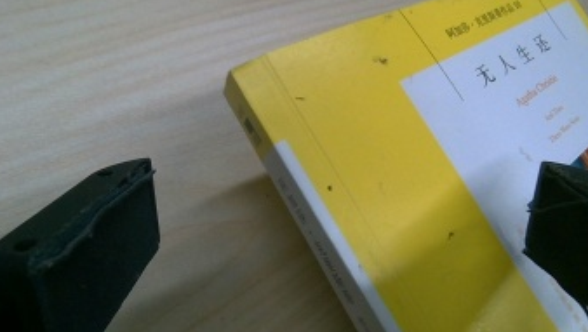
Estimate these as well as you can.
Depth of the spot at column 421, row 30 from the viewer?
0.108 meters
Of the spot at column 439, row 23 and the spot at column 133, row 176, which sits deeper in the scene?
the spot at column 439, row 23
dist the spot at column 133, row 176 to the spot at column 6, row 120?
0.067 meters
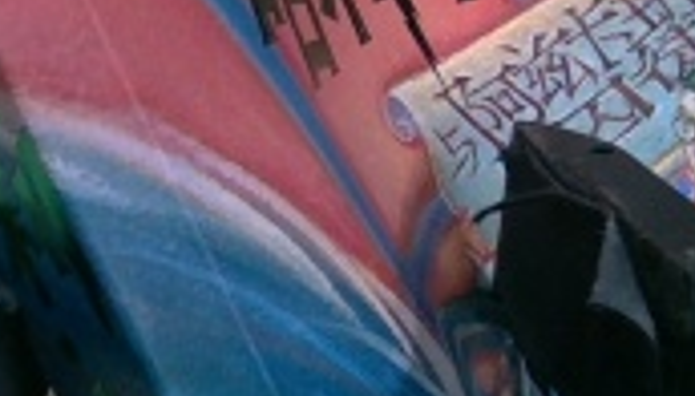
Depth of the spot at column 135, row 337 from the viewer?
0.072 meters
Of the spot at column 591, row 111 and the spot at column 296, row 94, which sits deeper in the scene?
the spot at column 591, row 111
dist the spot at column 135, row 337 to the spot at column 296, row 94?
0.032 meters
